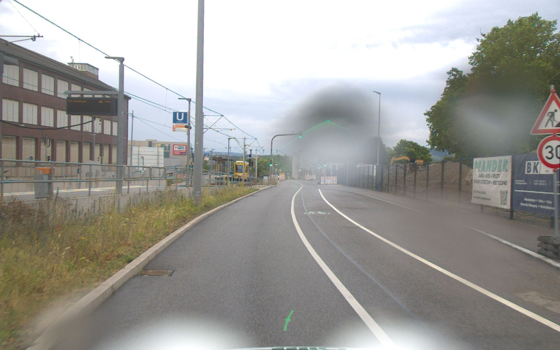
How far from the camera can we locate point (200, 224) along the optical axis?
14.0 metres

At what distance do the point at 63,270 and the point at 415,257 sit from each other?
591 cm

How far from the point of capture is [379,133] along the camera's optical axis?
41.1m

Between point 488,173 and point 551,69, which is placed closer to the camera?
point 488,173

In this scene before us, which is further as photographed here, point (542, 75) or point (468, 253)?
point (542, 75)

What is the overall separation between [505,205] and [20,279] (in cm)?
1522

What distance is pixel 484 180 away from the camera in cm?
1795

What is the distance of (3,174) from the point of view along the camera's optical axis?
9.98 metres

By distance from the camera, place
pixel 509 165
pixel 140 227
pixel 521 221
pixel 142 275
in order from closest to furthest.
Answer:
pixel 142 275
pixel 140 227
pixel 521 221
pixel 509 165

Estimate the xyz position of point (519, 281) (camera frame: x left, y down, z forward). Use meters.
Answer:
(-3.30, 1.46, 6.62)

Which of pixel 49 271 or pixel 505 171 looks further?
pixel 505 171

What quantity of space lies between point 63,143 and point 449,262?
7488 centimetres

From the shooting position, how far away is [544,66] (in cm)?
5700

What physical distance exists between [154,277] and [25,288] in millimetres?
1952

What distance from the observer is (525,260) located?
8165 millimetres

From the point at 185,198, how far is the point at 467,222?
36.4 feet

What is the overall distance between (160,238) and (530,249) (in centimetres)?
752

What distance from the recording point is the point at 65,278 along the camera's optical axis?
6244mm

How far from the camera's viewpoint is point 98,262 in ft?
24.4

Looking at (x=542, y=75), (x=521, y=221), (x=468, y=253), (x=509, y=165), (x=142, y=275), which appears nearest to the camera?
(x=142, y=275)

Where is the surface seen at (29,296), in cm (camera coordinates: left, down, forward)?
(286, 133, 528)

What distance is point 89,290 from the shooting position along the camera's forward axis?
5683mm

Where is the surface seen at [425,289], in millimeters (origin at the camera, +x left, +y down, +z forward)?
(-1843, 1465, 6175)
